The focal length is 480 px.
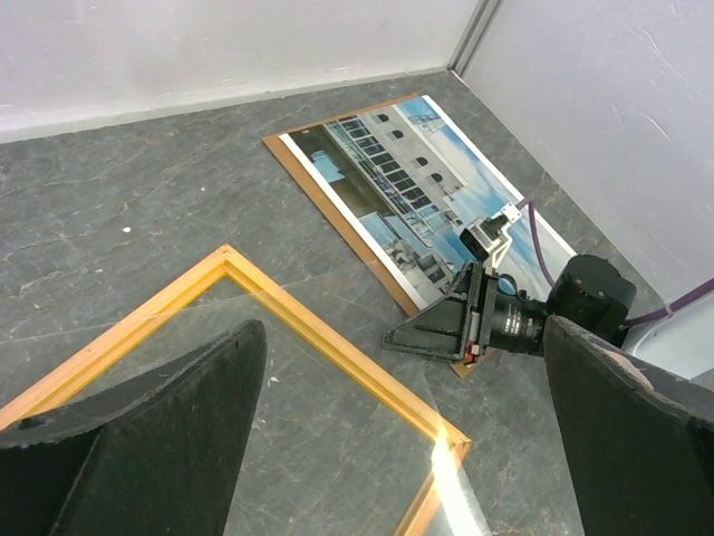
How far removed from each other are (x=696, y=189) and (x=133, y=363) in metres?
0.76

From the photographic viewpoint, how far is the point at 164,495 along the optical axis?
0.09 metres

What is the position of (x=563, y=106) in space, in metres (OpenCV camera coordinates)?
(0.353, -0.275, 0.787)

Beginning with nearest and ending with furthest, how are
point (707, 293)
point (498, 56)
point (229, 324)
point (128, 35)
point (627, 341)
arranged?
point (707, 293) → point (627, 341) → point (229, 324) → point (128, 35) → point (498, 56)

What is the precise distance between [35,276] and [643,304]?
2.539ft

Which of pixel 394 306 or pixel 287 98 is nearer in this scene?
pixel 394 306

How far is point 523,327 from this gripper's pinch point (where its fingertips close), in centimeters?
35.7

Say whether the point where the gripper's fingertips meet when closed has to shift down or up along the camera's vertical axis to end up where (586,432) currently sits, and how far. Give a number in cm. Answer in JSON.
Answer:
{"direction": "down", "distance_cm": 2.0}

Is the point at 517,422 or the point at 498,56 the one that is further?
the point at 498,56

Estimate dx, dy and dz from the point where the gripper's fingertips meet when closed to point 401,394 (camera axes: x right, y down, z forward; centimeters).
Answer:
(3.2, 11.2, 34.8)

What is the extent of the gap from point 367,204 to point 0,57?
0.41 meters

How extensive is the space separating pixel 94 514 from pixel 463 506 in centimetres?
46.4

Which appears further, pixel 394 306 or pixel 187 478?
pixel 394 306

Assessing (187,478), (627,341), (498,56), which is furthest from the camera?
(498,56)

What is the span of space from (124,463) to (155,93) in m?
0.65

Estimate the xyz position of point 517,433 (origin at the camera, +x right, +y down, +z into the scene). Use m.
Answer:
(0.180, 0.186, 0.523)

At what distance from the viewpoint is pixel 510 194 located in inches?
29.22

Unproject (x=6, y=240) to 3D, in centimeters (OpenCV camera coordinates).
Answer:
(-33.3, -2.6, 49.6)

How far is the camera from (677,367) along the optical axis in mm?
394

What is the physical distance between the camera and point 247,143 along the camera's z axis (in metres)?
0.65

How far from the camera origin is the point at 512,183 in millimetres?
763

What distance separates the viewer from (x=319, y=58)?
2.409ft

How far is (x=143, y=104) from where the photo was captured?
63.1cm

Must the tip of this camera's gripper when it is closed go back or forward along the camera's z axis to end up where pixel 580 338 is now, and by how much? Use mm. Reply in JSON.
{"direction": "back", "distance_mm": 34}

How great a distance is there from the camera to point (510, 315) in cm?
47.1

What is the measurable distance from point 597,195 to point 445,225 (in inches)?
12.57

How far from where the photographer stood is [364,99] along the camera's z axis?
77.1 cm
